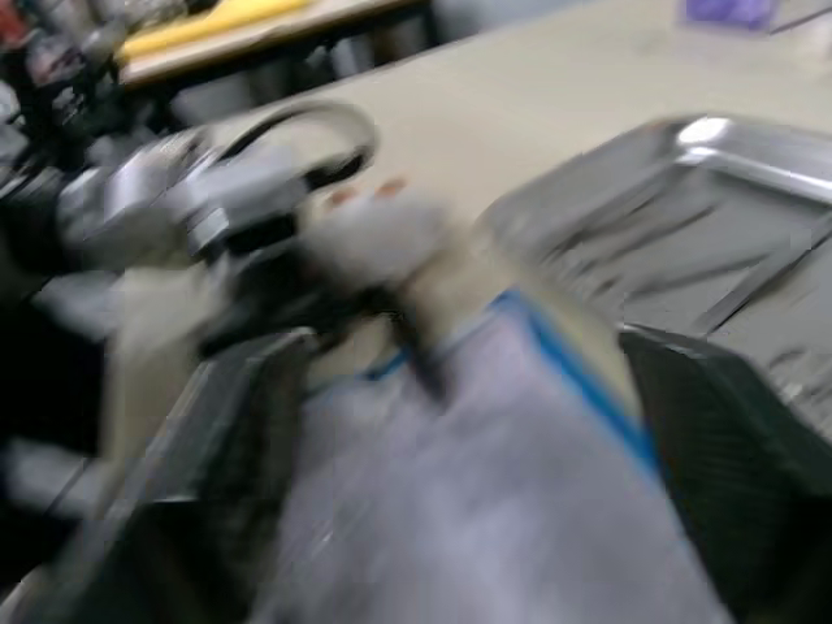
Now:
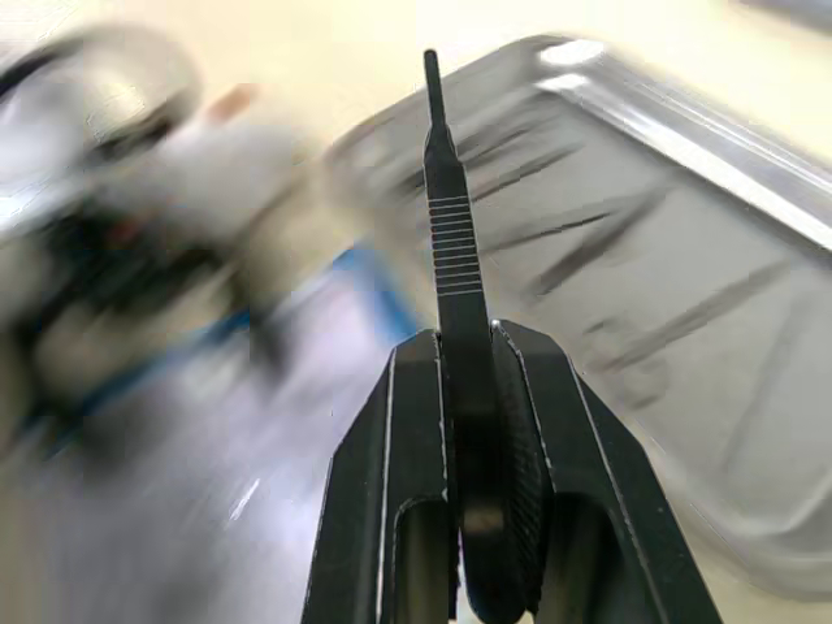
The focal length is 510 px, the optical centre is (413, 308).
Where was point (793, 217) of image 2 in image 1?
out of view
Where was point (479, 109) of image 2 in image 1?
[615, 180]
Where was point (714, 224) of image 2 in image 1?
out of view
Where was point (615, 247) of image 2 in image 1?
[784, 284]
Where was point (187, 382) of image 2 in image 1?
[351, 409]
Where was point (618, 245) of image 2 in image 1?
[786, 282]
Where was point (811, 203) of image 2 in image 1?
out of view
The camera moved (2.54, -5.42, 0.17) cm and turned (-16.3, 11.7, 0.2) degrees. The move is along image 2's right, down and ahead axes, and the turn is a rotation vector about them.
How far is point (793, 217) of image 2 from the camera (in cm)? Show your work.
Match in image 1: out of view, so can't triangulate
Estimated depth ≈ 26.3 cm
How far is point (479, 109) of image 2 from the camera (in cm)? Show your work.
Match in image 1: (615, 180)
Lens distortion: small
Without the rotation = (615, 180) rotated by (16.3, -11.7, -0.2) degrees = (517, 22)
Shift in y = 22 - 109 = -87 px
Pixels from centre = 22 - 308 = -286 px
Depth = (focal length × move down - pixels from centre × move ahead) / shift = (510 × (-5.42) - (-286) × 0.17) / (-87) = (-2764.2 - (-48.62)) / (-87) = -2715.58 / (-87) = 31.2 cm
